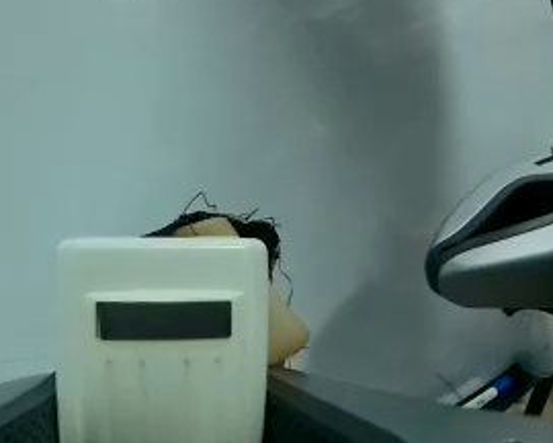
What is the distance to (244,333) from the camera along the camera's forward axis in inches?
3.13

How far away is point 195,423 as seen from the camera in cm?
6.8

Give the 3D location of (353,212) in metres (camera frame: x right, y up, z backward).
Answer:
(0.065, 0.008, -0.277)

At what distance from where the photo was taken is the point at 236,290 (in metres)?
0.081

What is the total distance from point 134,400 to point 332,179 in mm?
229

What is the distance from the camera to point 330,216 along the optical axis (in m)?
0.267

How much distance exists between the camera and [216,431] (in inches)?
2.77

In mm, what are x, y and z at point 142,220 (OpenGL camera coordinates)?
(-89, 1, -195)

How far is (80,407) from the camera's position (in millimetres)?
58

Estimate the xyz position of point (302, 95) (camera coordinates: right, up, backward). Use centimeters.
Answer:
(2.4, 10.0, -25.1)

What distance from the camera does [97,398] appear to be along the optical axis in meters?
0.060

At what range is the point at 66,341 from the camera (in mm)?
58

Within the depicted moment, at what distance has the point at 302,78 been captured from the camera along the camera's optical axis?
0.826 ft
